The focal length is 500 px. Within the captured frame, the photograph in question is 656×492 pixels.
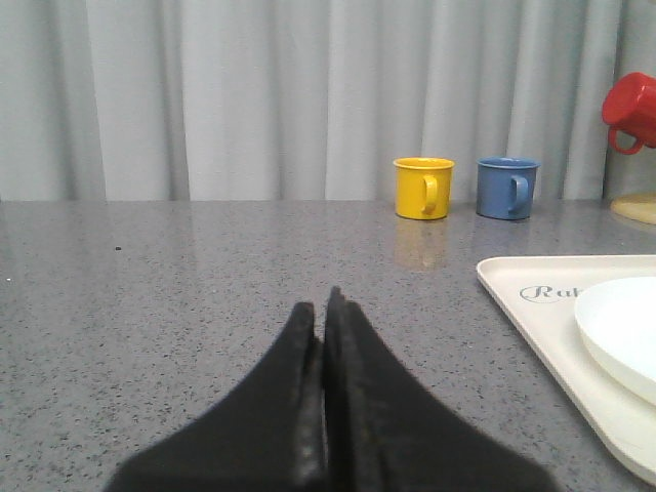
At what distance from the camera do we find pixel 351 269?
467 millimetres

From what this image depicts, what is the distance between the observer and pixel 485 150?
2.375 ft

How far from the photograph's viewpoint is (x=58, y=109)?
0.70 metres

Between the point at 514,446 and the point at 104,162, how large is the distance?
0.65 m

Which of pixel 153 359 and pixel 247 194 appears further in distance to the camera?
pixel 247 194

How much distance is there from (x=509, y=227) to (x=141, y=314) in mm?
421

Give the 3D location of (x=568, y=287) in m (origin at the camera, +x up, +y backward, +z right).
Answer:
(-0.053, -0.420, 0.199)

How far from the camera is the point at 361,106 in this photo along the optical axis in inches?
27.30

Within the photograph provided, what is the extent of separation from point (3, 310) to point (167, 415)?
0.691ft

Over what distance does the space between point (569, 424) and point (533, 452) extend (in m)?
0.03

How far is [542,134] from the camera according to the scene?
0.71 meters

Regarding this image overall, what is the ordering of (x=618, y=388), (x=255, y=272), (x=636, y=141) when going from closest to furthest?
(x=618, y=388), (x=255, y=272), (x=636, y=141)

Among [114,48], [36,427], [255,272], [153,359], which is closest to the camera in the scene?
[36,427]

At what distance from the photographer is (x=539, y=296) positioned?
1.320ft

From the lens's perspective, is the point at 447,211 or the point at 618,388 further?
the point at 447,211

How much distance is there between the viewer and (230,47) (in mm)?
668

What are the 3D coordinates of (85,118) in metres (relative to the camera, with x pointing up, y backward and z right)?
(0.147, -0.709, -0.341)

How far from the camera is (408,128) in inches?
28.11

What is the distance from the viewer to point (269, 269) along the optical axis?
1.536 ft

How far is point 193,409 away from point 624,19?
714 mm

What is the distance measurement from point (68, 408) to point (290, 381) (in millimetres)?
245

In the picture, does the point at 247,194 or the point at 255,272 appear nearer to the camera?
the point at 255,272

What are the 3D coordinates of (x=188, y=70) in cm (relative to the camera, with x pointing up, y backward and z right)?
(20.4, -67.4, -18.8)
